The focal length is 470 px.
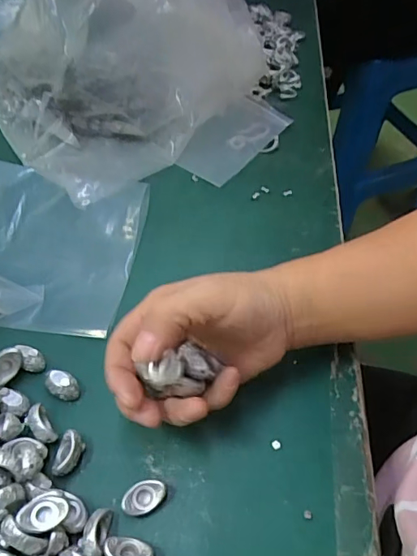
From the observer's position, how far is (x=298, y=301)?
28.5 cm

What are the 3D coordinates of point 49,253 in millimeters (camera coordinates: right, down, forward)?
(-129, -19, 391)

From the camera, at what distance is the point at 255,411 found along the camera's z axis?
309 mm

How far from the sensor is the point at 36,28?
42.7 centimetres

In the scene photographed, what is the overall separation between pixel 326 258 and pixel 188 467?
0.157m

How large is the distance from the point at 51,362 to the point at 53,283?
71 mm

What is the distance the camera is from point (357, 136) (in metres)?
1.116

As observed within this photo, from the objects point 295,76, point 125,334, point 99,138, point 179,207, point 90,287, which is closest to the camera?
point 125,334

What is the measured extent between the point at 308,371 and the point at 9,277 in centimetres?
24.1

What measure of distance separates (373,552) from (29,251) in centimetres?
32.7

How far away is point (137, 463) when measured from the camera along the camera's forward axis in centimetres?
29.1

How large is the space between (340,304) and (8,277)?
0.833ft

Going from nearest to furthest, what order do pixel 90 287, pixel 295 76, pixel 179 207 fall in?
1. pixel 90 287
2. pixel 179 207
3. pixel 295 76

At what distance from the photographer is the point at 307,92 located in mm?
541

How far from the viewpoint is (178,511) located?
0.895 ft

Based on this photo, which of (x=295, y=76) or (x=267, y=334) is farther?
(x=295, y=76)

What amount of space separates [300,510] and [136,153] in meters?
0.347

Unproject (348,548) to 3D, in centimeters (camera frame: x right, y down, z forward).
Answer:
(8.0, 15.5, 25.9)

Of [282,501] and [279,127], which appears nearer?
[282,501]

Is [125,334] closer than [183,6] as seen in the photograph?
Yes

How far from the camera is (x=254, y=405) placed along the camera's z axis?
31.1cm

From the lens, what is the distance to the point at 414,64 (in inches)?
40.61

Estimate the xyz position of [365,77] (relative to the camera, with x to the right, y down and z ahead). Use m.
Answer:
(0.332, -0.421, 1.027)
